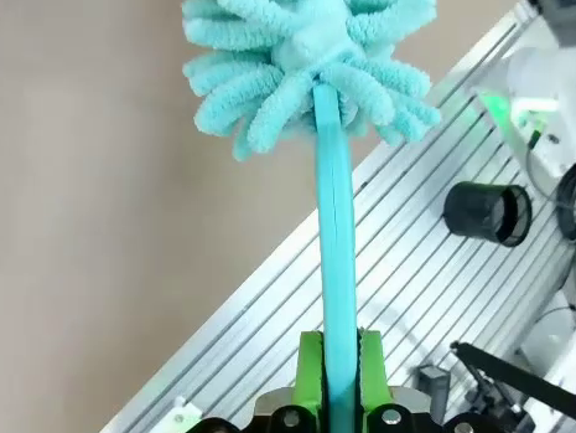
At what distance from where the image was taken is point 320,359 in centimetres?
12.5

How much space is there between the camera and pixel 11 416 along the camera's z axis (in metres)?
0.31

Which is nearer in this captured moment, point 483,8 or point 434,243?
point 483,8

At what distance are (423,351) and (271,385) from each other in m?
0.24

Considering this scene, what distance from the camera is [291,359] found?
558 millimetres

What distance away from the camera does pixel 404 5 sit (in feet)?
0.42

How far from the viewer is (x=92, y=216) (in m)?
0.33

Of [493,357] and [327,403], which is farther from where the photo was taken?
[493,357]

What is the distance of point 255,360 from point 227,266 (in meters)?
0.22

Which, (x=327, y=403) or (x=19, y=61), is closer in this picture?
(x=327, y=403)

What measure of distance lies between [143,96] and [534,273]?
27.10 inches

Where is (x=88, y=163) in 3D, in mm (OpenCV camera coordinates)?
(-154, -43, 323)

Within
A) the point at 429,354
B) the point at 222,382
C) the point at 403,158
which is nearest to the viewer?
the point at 222,382

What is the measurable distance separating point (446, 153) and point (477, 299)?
9.40 inches

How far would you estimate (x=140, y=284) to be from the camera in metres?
0.35

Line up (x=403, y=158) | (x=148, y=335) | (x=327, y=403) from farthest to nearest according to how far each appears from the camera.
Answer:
1. (x=403, y=158)
2. (x=148, y=335)
3. (x=327, y=403)

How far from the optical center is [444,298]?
25.07 inches

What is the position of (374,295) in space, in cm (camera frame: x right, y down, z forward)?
(11.7, 10.6, 59.2)

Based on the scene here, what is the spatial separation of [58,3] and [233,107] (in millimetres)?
269

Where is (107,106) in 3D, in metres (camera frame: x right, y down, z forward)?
(-0.139, -0.087, 0.323)

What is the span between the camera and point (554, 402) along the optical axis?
0.37 metres

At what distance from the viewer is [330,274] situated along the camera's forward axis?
4.75 inches

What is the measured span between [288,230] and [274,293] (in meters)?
0.18
